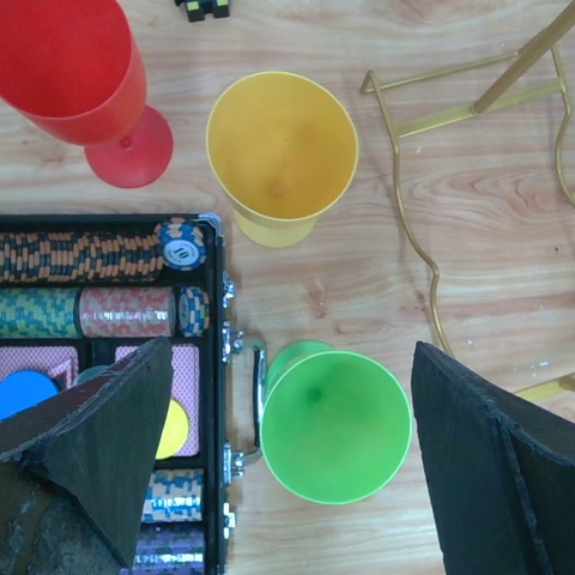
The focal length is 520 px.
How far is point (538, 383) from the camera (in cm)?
45.4
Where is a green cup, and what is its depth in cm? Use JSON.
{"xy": [336, 413], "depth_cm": 35.5}
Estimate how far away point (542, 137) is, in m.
0.463
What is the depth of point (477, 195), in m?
0.458
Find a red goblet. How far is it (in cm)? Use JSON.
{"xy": [61, 65], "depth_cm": 33.0}
